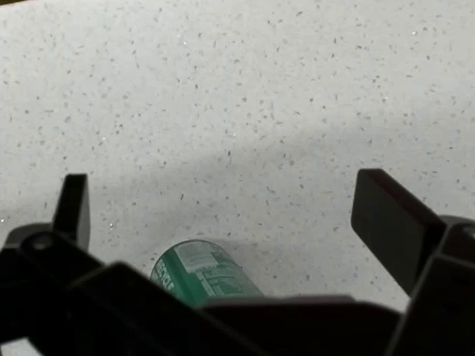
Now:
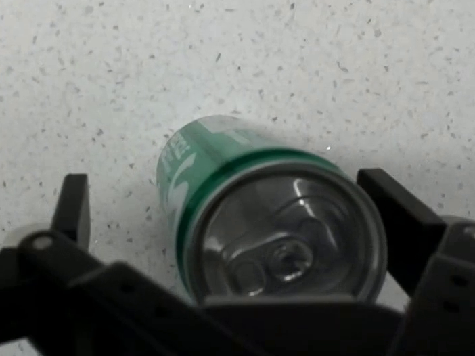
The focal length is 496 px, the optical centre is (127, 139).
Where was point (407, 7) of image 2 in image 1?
[310, 143]
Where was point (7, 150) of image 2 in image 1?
hidden
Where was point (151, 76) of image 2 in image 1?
[135, 217]
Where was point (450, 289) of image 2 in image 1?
on the gripper
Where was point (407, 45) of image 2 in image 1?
[314, 168]
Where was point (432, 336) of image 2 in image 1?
on the gripper
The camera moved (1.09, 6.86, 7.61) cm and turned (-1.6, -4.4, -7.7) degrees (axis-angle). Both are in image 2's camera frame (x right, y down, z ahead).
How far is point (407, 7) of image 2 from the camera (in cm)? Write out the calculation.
In image 1: (310, 143)
Lens distortion: small
Corrected for the turn = (310, 143) rotated by (1.6, 4.4, 7.7) degrees = (353, 157)
Parallax in y = 157 - 7 = 150 px
Pixels from centre = 157 - 139 = 18 px
Depth = (focal length · move down - pixels from centre · move ahead) / parallax = (496 · 6.86 - 18 · 7.61) / 150 = (3402.56 - 136.98) / 150 = 3265.58 / 150 = 21.8 cm
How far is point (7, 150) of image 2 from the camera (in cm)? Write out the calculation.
In image 1: hidden, so can't triangulate
Estimated depth ≈ 22.6 cm
